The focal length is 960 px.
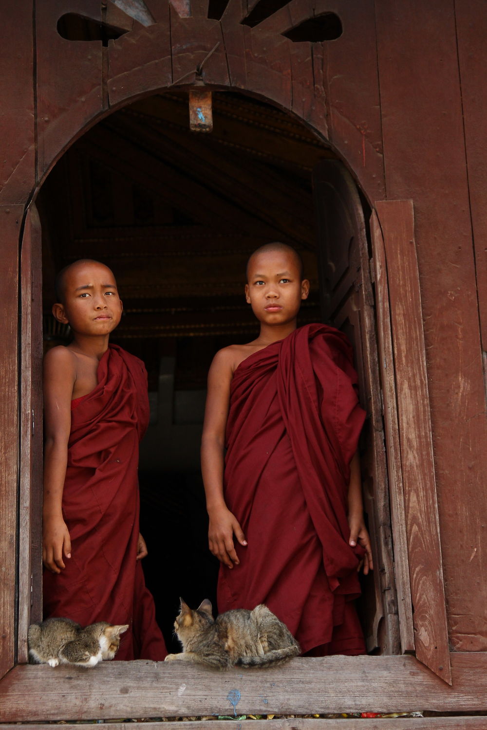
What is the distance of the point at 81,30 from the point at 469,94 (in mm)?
2746

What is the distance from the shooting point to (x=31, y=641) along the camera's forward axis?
3510mm

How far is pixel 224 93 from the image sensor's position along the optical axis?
603 cm

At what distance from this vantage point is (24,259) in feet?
12.9

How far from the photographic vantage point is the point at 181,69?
4227 mm

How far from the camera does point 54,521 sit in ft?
12.7

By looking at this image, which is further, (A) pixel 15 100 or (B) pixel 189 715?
(A) pixel 15 100

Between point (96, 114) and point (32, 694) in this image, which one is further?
point (96, 114)

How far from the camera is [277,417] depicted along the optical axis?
166 inches

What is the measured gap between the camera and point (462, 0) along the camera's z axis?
14.5 ft

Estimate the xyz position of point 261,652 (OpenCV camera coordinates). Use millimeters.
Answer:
(67, 1053, 3516)

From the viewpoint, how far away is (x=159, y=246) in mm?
7461

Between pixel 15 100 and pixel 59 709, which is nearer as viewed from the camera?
pixel 59 709

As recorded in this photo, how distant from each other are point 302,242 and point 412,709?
4.47 metres

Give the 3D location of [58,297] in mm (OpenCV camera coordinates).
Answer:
(-890, -327, 4633)

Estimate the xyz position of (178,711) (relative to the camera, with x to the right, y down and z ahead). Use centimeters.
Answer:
(-23, 123, 342)

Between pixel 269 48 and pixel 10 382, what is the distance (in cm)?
187

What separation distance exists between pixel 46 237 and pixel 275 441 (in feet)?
11.3

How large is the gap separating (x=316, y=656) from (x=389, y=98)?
2.42m

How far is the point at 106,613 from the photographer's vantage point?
392 centimetres

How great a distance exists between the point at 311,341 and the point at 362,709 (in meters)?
1.64
